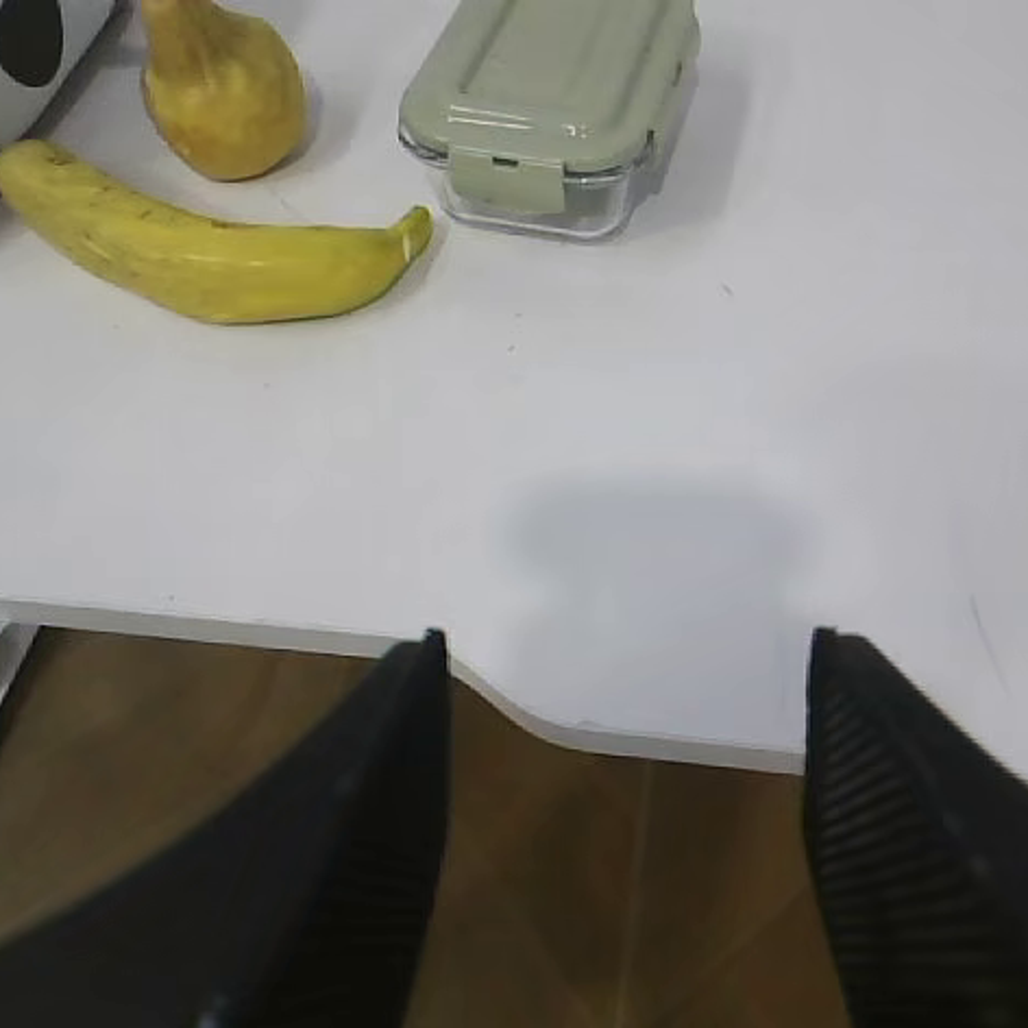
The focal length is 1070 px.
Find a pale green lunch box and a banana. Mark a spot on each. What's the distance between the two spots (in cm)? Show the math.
Pale green lunch box: pixel (545, 107), depth ≈ 41.4 cm
Banana: pixel (216, 271), depth ≈ 40.9 cm
Difference in the image plane ≈ 14.0 cm
Depth difference = 41.4 − 40.9 = 0.5 cm
Distance = √(difference in the image plane² + depth difference²) = √(14.0² + 0.5²) = 14.0 cm
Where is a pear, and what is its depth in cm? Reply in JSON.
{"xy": [225, 88], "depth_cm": 44.4}
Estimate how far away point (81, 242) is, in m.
0.43
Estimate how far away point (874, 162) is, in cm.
50.0
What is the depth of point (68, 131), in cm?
50.7
